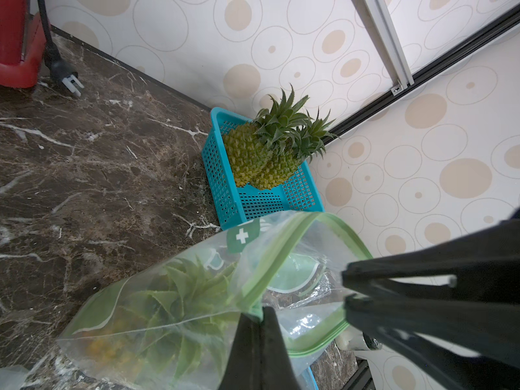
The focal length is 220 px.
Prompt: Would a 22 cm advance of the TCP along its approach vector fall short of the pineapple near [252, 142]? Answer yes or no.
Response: yes

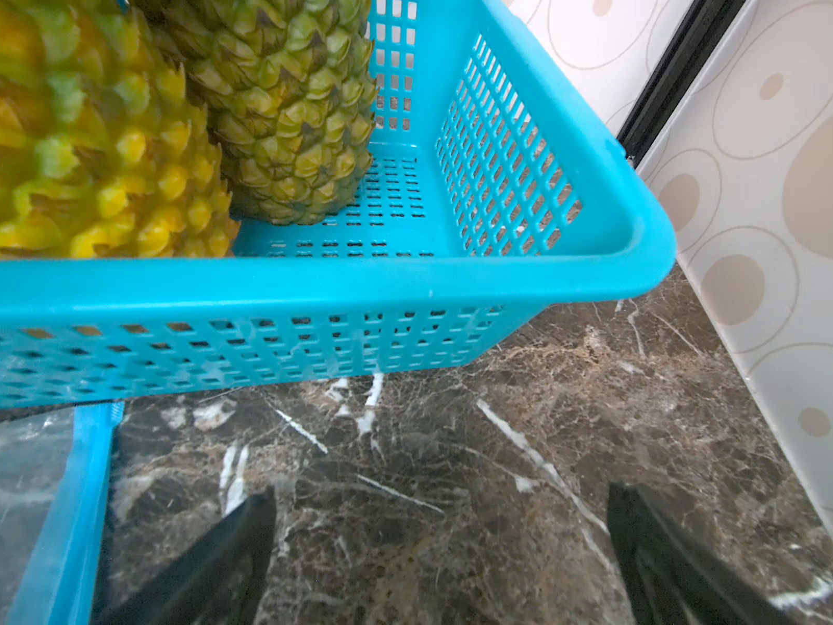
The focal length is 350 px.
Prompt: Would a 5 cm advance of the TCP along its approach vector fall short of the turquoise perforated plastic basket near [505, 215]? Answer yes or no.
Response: yes

